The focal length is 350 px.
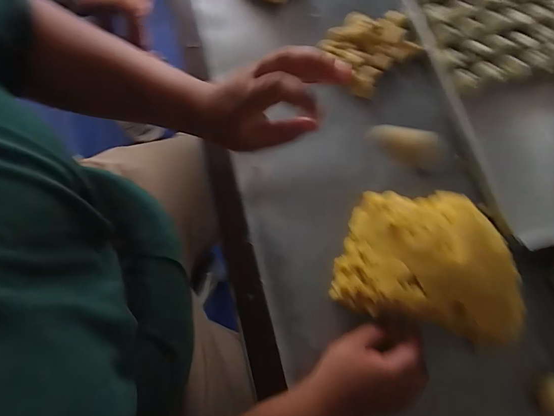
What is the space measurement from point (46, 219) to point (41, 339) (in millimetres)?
75

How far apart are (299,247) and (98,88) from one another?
11.83 inches

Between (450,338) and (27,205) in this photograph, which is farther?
(450,338)

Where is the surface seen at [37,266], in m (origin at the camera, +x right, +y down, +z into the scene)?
(-0.145, 0.035, 0.203)

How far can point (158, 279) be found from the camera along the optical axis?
0.357 m

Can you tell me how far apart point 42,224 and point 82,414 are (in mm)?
117

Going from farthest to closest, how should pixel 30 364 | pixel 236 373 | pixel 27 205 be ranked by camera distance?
pixel 236 373 > pixel 27 205 > pixel 30 364

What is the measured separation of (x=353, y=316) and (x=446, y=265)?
0.124 m

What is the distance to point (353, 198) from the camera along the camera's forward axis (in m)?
0.495

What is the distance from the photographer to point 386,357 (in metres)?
0.387

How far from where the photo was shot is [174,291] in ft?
1.222

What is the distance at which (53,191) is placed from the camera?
0.744 ft

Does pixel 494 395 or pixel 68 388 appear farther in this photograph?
pixel 494 395

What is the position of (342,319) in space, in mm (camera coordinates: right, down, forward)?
(81, 137, 433)

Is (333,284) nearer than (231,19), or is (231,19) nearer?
(333,284)

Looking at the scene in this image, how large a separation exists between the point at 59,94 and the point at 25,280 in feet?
0.745

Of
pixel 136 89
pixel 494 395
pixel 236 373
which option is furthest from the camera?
pixel 236 373

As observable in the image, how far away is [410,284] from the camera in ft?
1.284

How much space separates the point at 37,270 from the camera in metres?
0.202

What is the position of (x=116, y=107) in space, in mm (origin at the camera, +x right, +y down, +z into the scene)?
(-167, -105, 353)

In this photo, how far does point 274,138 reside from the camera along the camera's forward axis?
337 millimetres

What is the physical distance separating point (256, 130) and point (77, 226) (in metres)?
0.173

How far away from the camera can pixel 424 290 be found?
384mm
